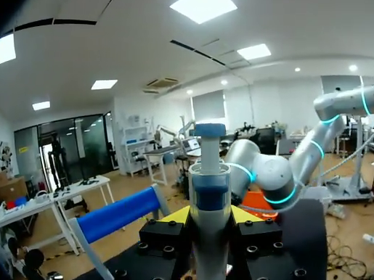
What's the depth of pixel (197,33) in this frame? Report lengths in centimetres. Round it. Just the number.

196

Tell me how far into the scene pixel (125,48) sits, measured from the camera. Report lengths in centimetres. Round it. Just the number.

208

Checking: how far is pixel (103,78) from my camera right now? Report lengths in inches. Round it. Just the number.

116

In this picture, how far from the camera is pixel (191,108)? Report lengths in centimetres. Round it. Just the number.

668

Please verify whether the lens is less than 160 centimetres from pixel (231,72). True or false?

False.

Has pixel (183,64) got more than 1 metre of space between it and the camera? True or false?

True.

